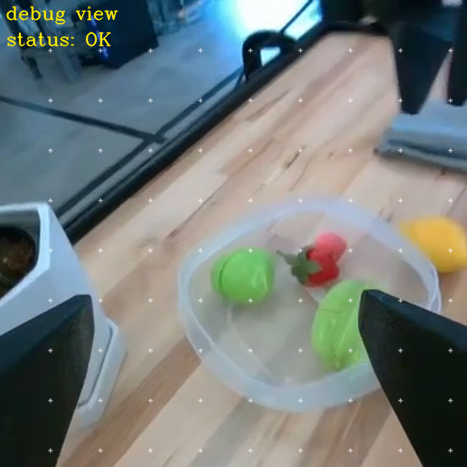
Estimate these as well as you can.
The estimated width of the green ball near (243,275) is 0.050 m.
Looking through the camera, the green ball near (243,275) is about 0.339 m away.
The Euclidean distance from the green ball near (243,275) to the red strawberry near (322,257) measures 0.070 m.
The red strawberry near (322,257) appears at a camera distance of 0.349 m.
